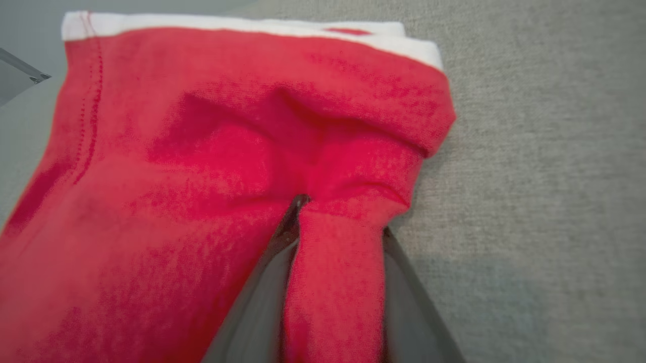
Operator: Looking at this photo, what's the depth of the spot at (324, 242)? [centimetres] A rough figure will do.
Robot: 7 centimetres
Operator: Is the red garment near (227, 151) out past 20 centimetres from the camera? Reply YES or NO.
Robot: NO
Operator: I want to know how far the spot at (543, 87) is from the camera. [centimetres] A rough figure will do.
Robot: 9 centimetres
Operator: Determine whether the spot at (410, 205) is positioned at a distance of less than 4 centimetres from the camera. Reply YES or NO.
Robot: NO
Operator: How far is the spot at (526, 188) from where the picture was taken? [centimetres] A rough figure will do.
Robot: 8 centimetres
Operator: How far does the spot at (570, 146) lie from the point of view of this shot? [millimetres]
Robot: 83 millimetres
